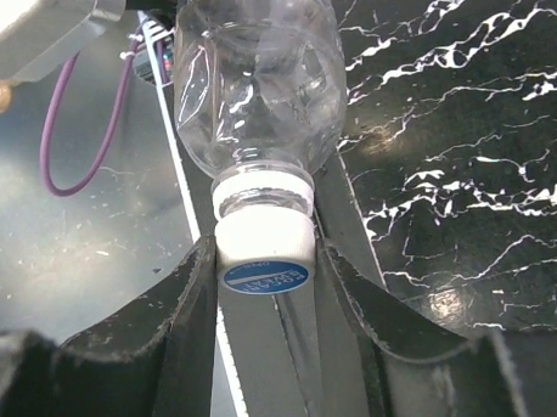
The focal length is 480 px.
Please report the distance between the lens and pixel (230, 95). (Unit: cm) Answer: approximately 14.7 cm
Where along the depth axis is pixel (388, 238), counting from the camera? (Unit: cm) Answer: approximately 44.8 cm
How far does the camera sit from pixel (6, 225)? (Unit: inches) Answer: approximately 22.7 in
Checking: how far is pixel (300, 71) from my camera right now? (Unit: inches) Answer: approximately 5.9 in
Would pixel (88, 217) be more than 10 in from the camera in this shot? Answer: yes
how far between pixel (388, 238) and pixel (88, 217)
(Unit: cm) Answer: approximately 33.5 cm
